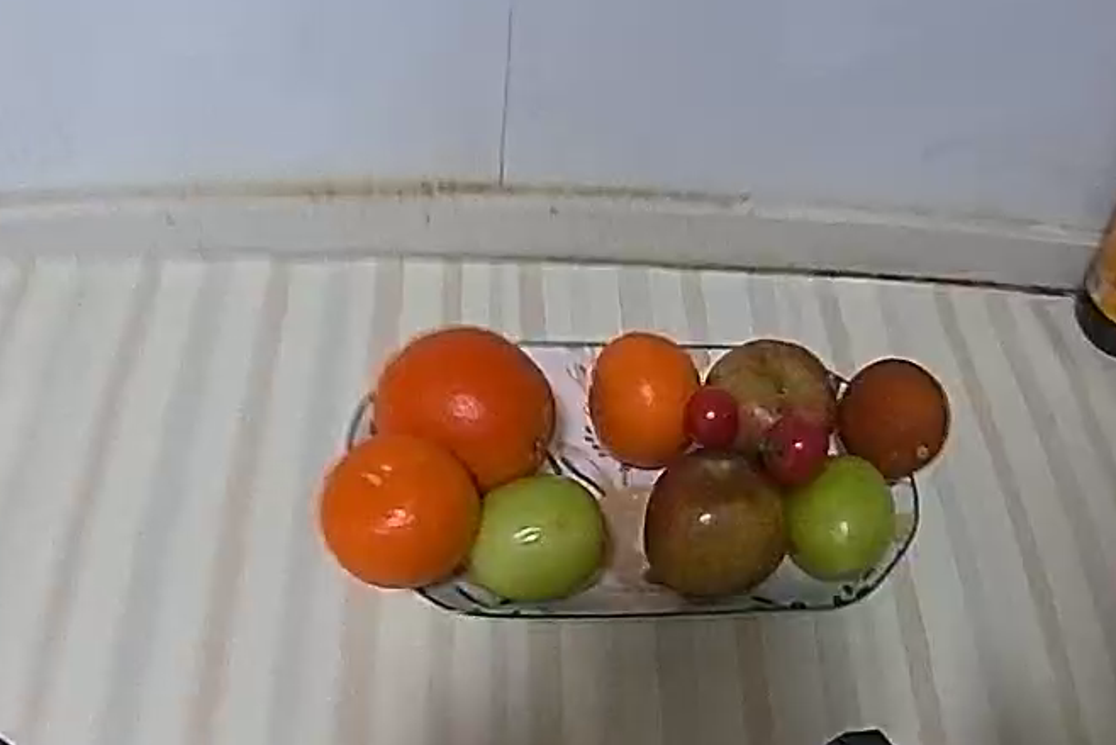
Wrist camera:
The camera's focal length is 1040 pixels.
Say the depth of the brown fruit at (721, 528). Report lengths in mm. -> 417 mm
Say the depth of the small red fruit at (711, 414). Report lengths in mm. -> 445 mm
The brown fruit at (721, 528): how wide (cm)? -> 6.1 cm
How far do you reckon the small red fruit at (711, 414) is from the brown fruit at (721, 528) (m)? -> 0.055 m
